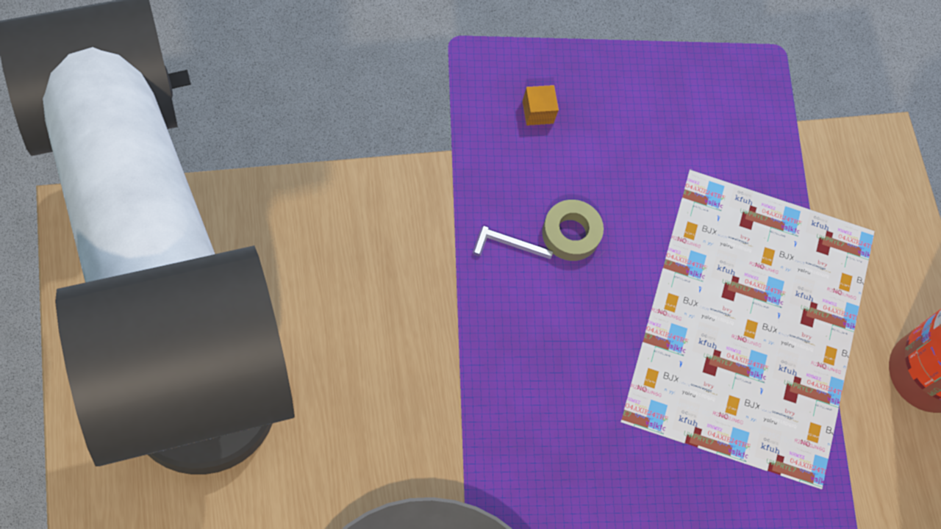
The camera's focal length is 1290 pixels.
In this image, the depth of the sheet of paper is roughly 1.34m.
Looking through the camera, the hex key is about 1.34m away.
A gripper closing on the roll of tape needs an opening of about 0.06m.
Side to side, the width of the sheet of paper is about 0.21m.
